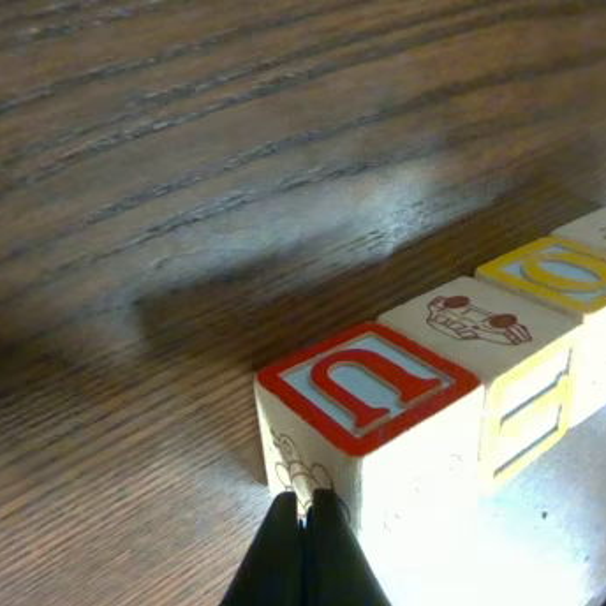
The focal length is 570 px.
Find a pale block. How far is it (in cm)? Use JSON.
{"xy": [506, 337], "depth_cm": 11.0}
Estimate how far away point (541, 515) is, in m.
0.220
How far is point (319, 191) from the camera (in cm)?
10.0
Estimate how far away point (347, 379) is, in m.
0.102
